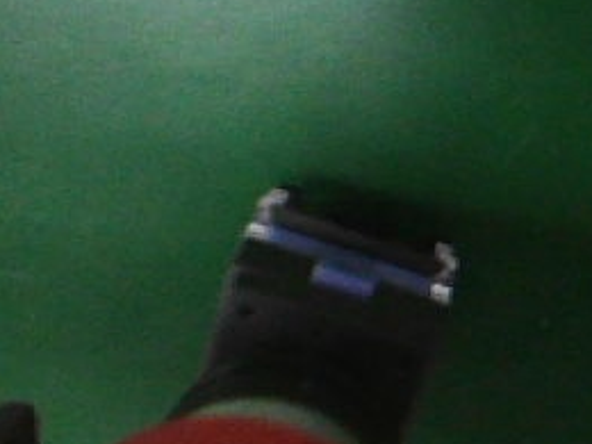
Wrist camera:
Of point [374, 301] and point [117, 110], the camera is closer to point [374, 301].
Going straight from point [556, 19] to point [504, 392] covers 5.9 cm.
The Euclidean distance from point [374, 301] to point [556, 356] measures 4.7 cm.
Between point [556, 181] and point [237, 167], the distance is 4.8 cm.
